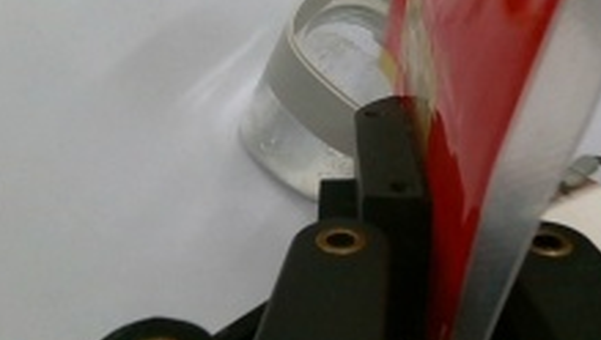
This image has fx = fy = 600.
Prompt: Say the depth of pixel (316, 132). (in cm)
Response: roughly 26.6 cm

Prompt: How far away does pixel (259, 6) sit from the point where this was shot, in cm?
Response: roughly 36.8 cm

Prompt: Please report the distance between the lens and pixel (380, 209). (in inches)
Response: roughly 3.4 in

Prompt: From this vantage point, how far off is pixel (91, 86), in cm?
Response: roughly 32.0 cm

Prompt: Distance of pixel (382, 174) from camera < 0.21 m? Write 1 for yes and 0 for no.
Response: 1

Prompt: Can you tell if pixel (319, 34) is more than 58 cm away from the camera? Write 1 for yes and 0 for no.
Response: 0

